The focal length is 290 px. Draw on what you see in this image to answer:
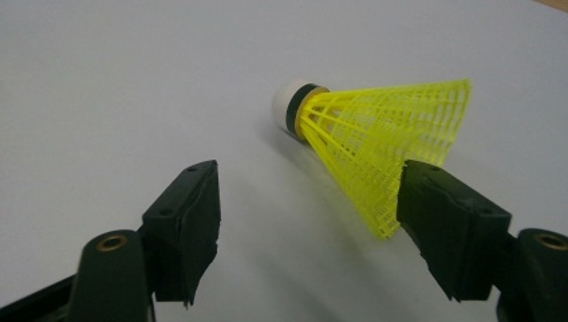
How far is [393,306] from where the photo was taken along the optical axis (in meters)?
0.111

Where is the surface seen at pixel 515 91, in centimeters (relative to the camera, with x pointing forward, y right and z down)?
(17.6, 14.1, -4.2)

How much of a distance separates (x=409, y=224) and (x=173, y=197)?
6.9cm

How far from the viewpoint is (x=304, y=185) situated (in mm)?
137

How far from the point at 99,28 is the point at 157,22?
3.7cm

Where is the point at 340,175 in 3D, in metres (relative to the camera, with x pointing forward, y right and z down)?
(0.119, 0.023, 0.006)

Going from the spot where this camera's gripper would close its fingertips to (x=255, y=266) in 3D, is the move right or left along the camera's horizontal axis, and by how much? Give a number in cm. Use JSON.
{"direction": "left", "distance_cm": 2.0}

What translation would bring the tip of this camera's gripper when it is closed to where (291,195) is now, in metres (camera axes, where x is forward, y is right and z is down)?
(0.022, -0.005, 0.009)

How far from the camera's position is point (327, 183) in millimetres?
138

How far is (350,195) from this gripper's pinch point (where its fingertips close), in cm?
2.2

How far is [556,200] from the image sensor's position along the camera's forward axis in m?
0.139

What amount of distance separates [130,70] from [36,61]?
0.192ft

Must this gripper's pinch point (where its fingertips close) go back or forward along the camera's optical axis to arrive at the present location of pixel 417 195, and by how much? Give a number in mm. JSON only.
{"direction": "back", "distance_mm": 28}

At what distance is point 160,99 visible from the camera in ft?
0.531

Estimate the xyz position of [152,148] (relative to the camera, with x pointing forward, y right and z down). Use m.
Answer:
(0.145, -0.066, -0.006)

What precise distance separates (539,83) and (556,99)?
14mm

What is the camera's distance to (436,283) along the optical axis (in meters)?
0.116

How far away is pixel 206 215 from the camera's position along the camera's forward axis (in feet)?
0.265

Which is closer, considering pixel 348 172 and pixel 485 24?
pixel 348 172

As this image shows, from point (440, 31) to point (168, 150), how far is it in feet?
0.647

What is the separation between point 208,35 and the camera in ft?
0.633

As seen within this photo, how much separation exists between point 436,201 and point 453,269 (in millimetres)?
17

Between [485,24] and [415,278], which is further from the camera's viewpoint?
[485,24]

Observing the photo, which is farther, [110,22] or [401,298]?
[110,22]

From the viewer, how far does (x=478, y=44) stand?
7.78 inches

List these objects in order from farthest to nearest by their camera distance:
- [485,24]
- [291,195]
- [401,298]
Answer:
[485,24] → [291,195] → [401,298]

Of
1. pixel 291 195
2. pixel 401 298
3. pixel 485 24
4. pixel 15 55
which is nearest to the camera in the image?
pixel 401 298
